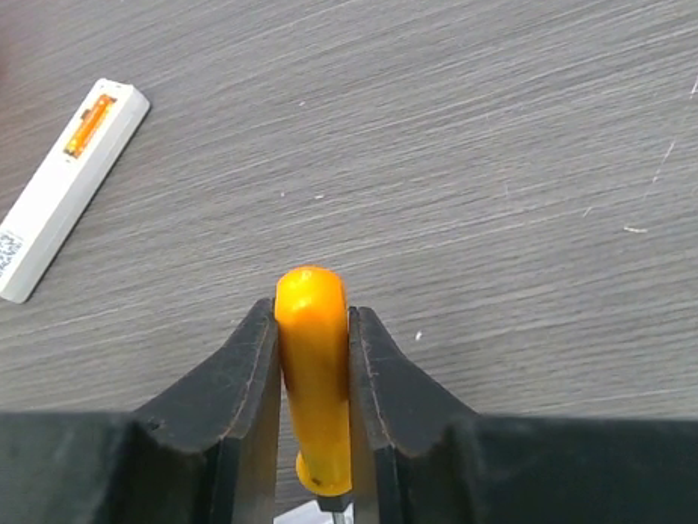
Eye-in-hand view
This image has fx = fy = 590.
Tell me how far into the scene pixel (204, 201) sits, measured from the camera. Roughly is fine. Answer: Around 32cm
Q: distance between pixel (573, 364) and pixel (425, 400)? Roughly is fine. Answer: Around 16cm
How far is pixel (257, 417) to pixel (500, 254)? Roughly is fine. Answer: Around 19cm
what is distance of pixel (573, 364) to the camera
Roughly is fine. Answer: Around 23cm
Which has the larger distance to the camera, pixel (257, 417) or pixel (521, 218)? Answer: Pixel (521, 218)
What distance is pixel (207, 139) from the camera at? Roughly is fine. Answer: Around 34cm
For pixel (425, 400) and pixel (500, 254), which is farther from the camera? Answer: Pixel (500, 254)
